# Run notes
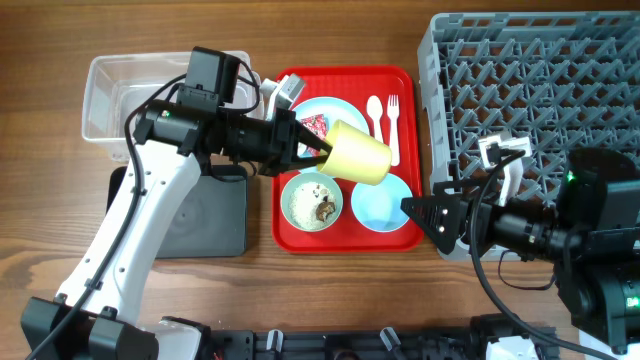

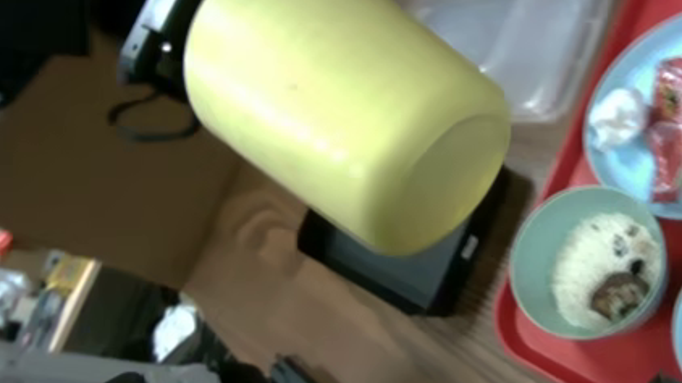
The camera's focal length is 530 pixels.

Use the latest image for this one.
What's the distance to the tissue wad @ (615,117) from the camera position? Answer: 0.422 m
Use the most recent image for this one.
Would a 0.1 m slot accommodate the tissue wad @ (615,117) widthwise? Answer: Yes
